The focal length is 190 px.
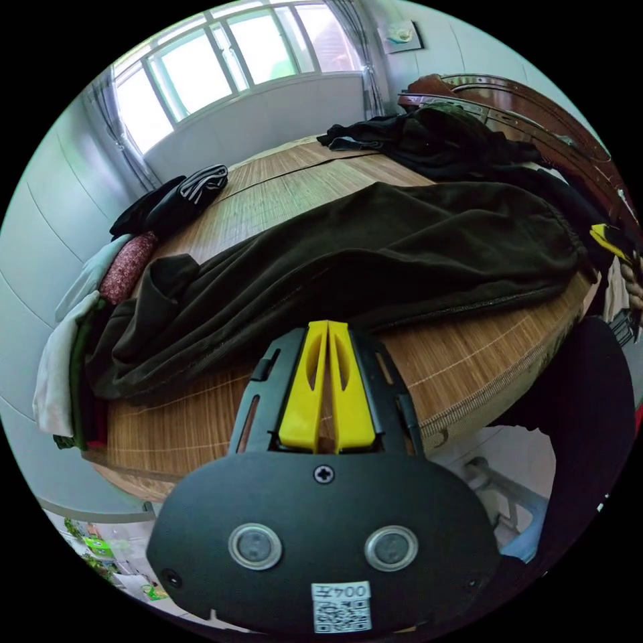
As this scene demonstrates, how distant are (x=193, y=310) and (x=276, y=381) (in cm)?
25.9

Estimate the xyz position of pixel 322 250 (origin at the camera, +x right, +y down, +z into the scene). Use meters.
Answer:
(-0.004, -0.116, 0.268)

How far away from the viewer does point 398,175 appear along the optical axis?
15.78 inches

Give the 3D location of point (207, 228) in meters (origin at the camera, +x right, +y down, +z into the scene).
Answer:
(-0.359, -0.303, 0.466)

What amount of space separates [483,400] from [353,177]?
579 mm

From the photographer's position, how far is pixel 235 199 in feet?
1.746

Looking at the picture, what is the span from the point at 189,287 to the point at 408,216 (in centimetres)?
42.5

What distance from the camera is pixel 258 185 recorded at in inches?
21.48

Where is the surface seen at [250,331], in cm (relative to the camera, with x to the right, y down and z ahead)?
(-8.4, 0.4, 20.5)

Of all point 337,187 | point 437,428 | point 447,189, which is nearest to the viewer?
point 437,428

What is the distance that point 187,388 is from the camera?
0.220 metres

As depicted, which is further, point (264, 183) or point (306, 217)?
point (264, 183)

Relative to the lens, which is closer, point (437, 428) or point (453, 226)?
point (437, 428)

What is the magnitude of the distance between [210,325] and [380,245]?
0.881ft

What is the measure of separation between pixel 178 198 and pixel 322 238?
0.603 m

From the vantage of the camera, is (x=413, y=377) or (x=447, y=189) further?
(x=447, y=189)

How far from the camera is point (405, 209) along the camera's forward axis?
10.73 inches

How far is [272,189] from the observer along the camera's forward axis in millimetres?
490

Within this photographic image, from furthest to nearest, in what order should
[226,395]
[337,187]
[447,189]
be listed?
[337,187]
[447,189]
[226,395]

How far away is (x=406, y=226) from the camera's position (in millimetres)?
260

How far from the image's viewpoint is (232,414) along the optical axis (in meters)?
0.191

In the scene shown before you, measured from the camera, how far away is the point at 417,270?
19.7 cm

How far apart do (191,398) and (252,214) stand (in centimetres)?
44.7
